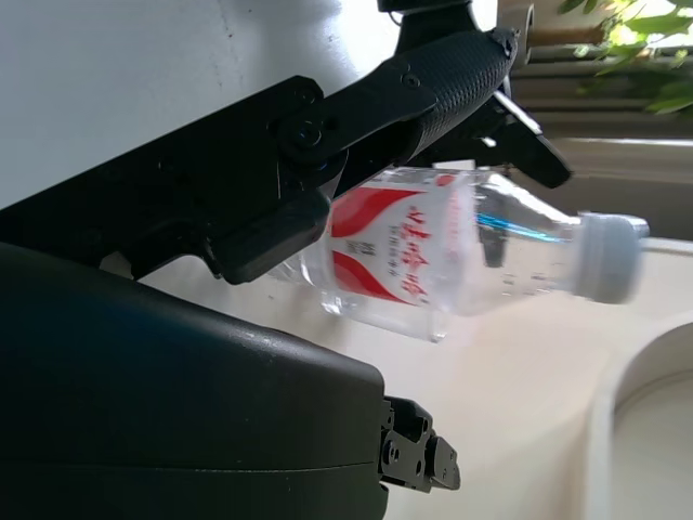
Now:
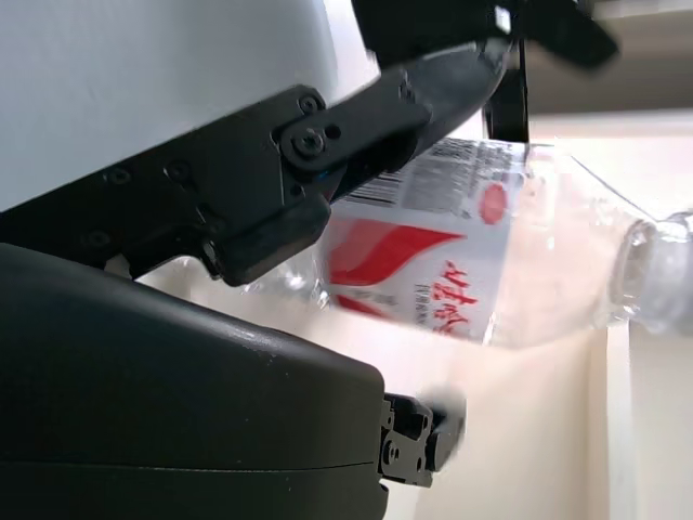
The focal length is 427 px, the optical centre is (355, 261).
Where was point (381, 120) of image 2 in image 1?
moved
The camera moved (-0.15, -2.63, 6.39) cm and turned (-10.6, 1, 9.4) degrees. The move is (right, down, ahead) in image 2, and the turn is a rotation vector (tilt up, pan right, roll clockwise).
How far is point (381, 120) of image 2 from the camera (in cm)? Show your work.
Same point in image 1: it moved, so can't triangulate
Estimated depth ~ 8.7 cm
